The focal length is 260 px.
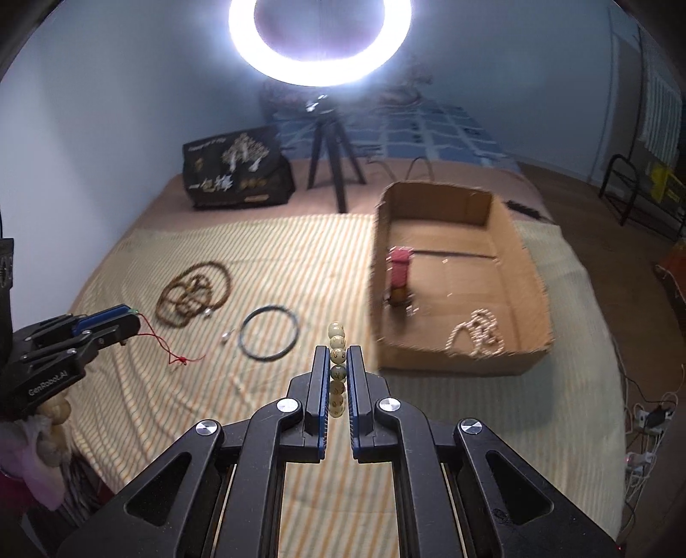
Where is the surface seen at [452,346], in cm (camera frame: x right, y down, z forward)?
(11.6, 6.2, 24.3)

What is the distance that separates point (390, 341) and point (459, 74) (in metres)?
1.644

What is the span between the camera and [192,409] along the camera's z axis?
23.0 centimetres

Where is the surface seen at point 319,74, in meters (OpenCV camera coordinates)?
(-0.028, -0.314, 0.302)

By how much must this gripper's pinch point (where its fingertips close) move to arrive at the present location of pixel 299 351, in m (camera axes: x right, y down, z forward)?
(-0.041, 0.032, 0.138)

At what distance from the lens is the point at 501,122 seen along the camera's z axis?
3.889ft

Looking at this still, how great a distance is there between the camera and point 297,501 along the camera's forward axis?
16.7 centimetres

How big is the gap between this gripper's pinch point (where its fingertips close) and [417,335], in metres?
0.152

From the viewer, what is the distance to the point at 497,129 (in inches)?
48.45

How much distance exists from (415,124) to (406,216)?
699mm

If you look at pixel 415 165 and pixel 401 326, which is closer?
pixel 401 326

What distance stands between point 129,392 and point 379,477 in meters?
0.311

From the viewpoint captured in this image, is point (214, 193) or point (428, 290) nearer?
point (428, 290)

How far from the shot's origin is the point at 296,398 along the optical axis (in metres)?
0.082

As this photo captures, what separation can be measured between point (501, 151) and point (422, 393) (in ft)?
2.670

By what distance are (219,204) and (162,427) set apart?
0.448 meters

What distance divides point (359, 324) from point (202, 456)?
0.787 feet

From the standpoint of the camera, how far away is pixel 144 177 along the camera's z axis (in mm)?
545

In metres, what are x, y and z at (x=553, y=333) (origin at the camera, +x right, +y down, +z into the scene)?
(0.259, 0.058, 0.234)

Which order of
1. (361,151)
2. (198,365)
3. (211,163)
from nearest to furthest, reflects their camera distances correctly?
(198,365), (211,163), (361,151)

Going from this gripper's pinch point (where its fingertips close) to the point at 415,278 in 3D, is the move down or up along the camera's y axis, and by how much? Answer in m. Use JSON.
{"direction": "up", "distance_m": 0.044}

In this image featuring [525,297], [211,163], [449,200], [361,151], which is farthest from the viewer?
[361,151]

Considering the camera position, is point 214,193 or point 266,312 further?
point 214,193

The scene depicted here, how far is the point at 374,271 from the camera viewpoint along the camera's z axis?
25.5 cm

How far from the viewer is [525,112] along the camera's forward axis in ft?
3.499

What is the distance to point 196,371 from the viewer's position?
0.853 feet

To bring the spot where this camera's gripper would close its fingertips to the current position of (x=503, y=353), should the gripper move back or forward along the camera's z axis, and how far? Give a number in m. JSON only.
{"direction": "forward", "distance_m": 0.043}
